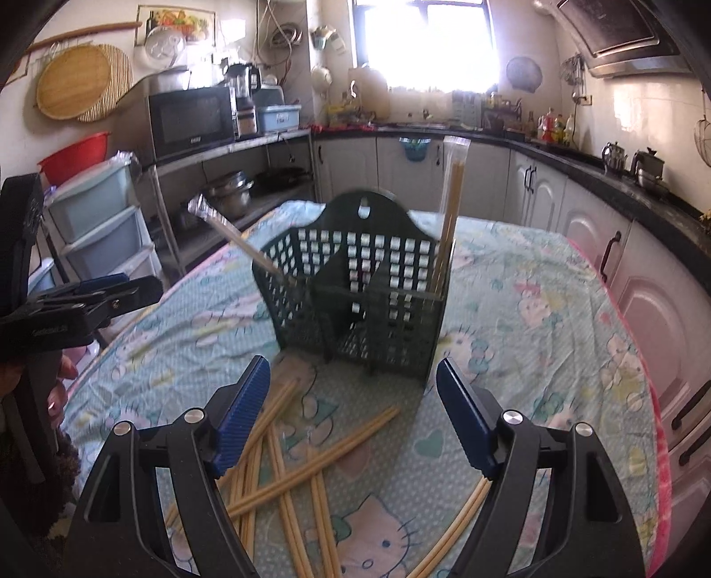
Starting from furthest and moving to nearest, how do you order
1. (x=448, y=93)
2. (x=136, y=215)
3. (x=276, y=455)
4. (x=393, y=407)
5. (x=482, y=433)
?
(x=448, y=93), (x=136, y=215), (x=393, y=407), (x=276, y=455), (x=482, y=433)

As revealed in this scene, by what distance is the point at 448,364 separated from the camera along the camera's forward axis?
104 millimetres

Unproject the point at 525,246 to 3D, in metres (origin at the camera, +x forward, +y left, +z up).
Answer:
(0.466, -0.345, 0.092)

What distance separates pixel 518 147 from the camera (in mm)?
1078

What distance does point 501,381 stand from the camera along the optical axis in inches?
9.50

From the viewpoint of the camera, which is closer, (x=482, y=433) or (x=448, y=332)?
(x=482, y=433)

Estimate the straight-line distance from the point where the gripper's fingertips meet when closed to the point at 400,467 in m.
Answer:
0.13

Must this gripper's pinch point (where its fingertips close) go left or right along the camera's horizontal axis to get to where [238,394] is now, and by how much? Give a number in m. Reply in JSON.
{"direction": "left", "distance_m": 0.042}

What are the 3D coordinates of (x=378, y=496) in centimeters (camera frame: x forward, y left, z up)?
(16.7, -2.0, -15.8)

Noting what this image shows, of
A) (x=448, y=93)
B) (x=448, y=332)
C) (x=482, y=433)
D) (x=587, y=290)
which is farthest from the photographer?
(x=448, y=93)

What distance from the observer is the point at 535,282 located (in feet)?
1.22

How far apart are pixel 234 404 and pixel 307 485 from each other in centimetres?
15.2

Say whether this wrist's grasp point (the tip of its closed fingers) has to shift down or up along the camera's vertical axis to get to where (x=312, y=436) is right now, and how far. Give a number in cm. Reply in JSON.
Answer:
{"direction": "down", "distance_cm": 9.1}

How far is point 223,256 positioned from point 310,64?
6.105 feet

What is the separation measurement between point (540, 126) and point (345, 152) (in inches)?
54.14

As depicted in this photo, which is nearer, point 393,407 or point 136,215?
point 393,407

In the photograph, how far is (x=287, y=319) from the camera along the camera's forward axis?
27.8cm

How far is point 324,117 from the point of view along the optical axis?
6.111 ft

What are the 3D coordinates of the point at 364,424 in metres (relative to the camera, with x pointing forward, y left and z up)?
(0.221, -0.009, -0.117)

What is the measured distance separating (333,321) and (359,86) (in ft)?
7.24

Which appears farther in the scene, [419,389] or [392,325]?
[419,389]

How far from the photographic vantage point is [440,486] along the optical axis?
0.551 ft

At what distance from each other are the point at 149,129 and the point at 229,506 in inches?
41.01

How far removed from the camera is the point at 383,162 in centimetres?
156.1

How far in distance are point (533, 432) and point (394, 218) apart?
218mm

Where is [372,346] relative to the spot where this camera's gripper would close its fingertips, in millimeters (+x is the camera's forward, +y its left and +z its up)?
(125, -17, -15)

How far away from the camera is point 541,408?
0.21 metres
